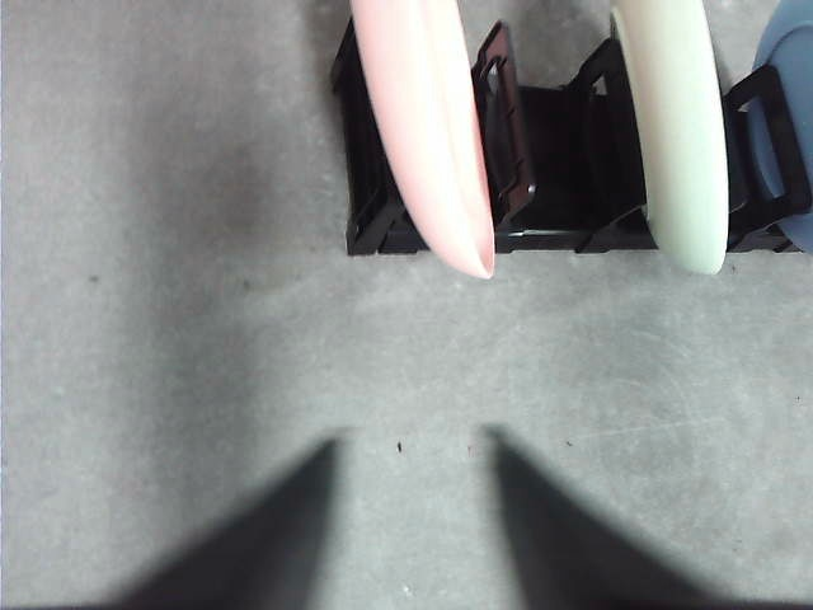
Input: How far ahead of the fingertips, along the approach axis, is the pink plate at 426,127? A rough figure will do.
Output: The forward distance from the fingertips along the approach axis to the pink plate at 426,127 is 13 cm.
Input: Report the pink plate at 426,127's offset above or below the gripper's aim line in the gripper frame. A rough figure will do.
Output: The gripper's vertical error to the pink plate at 426,127, expressed in its own frame, is 6 cm up.
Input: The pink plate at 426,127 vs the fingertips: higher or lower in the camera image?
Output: The pink plate at 426,127 is higher in the camera image.
